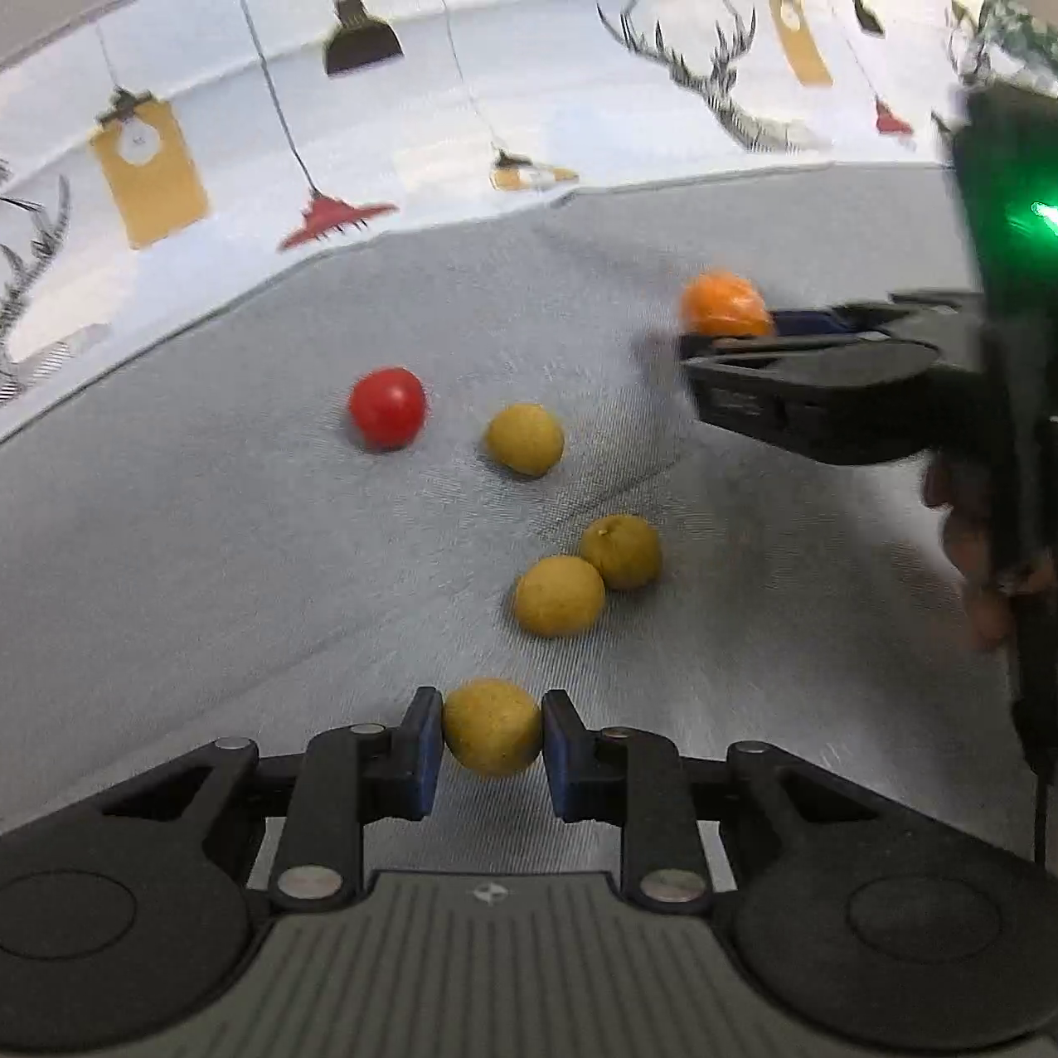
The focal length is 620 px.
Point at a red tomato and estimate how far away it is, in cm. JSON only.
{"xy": [386, 405], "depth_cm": 22.2}
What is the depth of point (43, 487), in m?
0.23
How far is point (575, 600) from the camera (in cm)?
18.0
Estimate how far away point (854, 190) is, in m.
0.36
